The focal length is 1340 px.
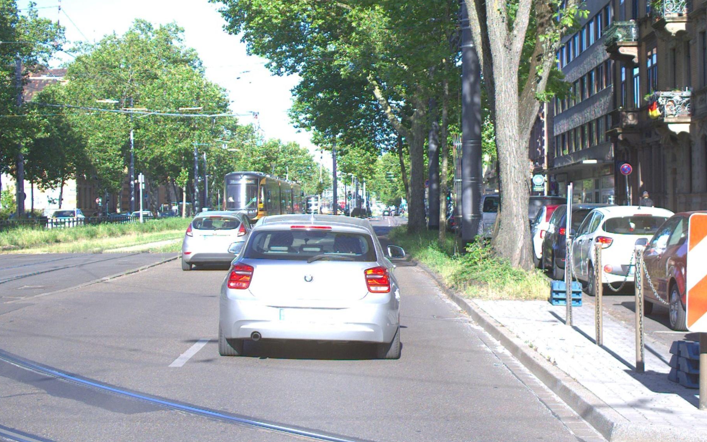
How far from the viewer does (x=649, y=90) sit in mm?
60929

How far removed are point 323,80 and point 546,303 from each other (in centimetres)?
5709

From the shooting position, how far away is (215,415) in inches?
367

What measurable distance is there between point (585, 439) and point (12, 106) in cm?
7529

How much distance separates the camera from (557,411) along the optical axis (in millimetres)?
9580

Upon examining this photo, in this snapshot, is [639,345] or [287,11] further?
[287,11]

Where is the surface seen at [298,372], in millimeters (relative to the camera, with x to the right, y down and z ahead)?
(-484, 1315, 11674)

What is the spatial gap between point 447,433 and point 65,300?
39.8 feet

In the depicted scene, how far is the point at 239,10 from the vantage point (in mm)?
57573

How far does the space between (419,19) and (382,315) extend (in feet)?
89.8

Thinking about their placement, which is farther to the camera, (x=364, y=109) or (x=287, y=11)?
(x=364, y=109)

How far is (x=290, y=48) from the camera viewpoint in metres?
57.3

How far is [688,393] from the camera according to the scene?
32.0 ft

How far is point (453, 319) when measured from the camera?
18.0m

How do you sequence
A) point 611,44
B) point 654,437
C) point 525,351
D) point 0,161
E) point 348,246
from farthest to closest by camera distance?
point 0,161
point 611,44
point 525,351
point 348,246
point 654,437

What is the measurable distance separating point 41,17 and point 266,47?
76.2 ft

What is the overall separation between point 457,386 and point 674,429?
9.57ft

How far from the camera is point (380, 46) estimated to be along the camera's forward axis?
156 ft

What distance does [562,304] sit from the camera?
19311 millimetres

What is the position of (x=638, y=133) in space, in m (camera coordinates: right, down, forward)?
(12.75, -3.89, 59.70)

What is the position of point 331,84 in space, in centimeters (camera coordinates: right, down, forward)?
(-121, -753, 7439)

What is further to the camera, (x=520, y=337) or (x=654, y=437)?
(x=520, y=337)

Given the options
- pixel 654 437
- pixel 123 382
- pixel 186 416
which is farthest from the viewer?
pixel 123 382
